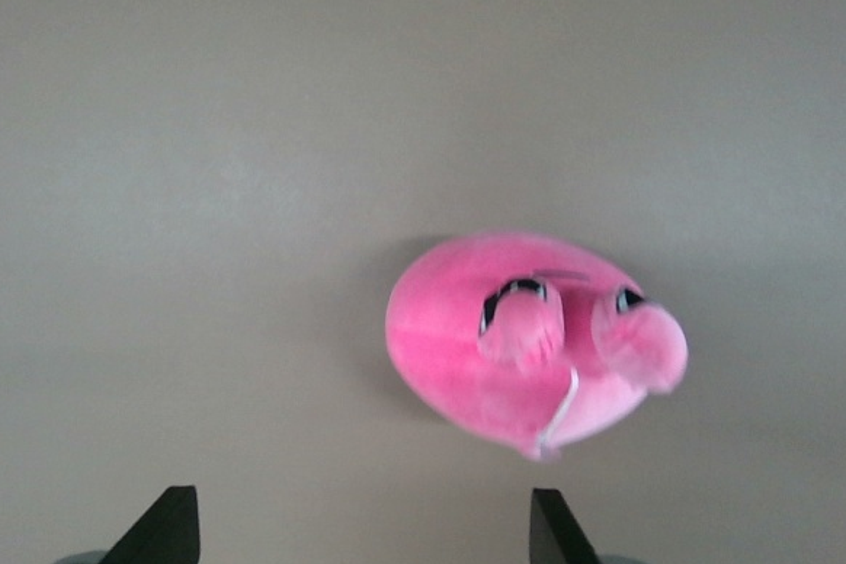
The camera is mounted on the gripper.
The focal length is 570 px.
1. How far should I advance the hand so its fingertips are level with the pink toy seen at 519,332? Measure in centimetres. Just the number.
12
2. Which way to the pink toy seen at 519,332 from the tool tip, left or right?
right
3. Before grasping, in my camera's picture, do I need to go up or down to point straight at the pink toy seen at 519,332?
up
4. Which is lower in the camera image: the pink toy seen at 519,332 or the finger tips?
the finger tips
